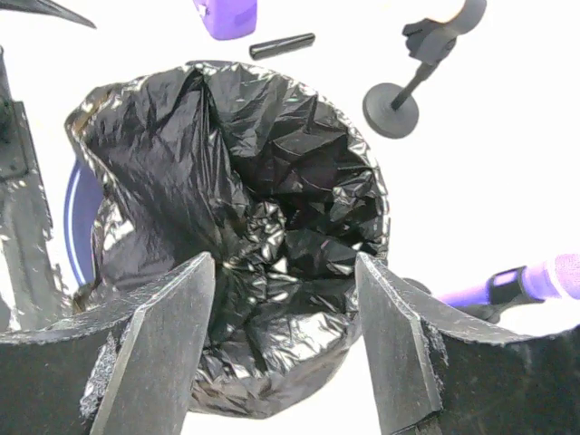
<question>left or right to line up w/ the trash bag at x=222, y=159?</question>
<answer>left</answer>
